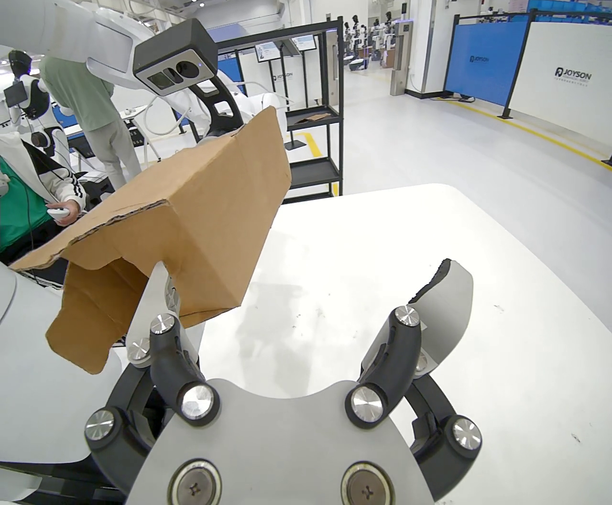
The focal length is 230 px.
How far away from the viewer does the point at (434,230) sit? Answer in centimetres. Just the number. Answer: 46.4
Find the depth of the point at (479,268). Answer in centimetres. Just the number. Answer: 37.8
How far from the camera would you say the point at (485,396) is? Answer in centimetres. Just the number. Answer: 25.2
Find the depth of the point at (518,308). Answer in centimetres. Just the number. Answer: 31.6
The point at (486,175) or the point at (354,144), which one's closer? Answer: point at (486,175)
